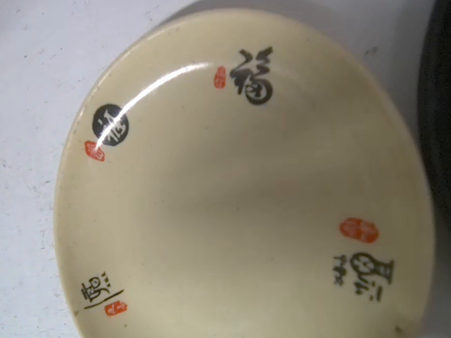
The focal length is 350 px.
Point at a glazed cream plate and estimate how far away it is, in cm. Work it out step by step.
Pixel: (239, 231)
Endpoints: (58, 267), (431, 199)
Span in pixels = sqrt((431 - 58)^2 + (267 - 199)^2) = 379 px
True span ≈ 15.0 cm
Depth = focal length * true span / span in pixels = 350 * 15.0 / 379 = 13.9 cm
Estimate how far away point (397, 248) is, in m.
0.101
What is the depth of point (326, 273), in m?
0.120
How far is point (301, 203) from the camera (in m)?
0.125
